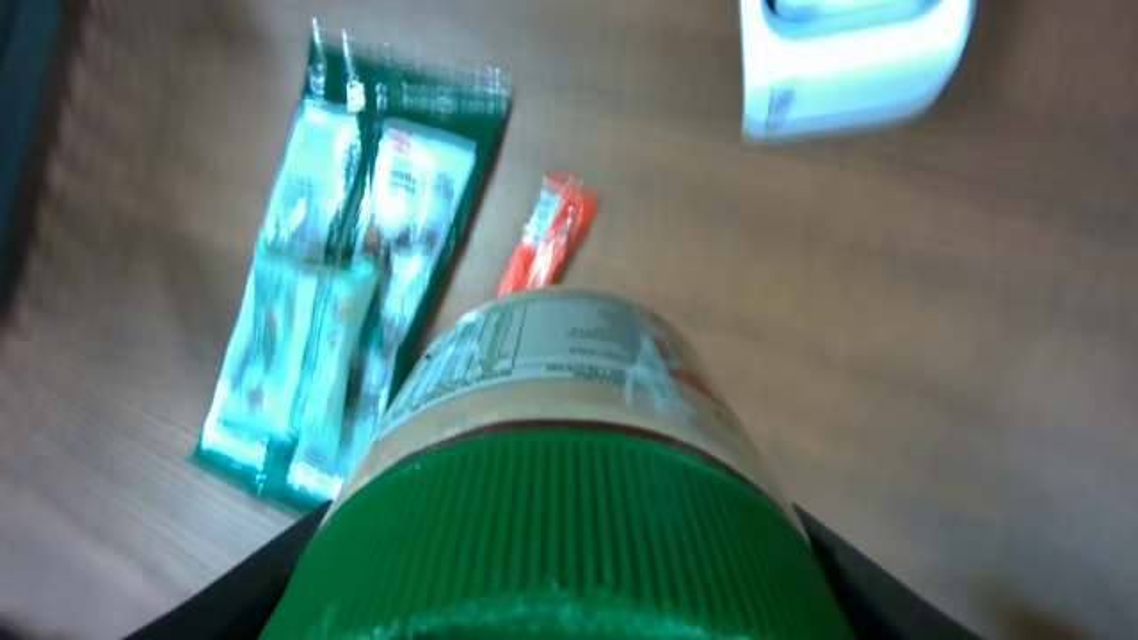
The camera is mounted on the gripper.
[request] Length of the green packet @ (400, 118) (longest side)? (in metres) A rough figure will do. Digits only.
[reply] 0.30
[request] The green packet @ (400, 118): how wide? (in metres) A rough figure will do. Digits only.
[reply] 0.11
[request] For this photo, is the green-lidded jar @ (562, 507) or the green packet @ (400, 118) closer to the camera?
[reply] green-lidded jar
[request] Distance between the green-lidded jar @ (562, 507) and the green packet @ (400, 118) please
(in metres) A rough figure will do. Digits only.
[reply] 0.34
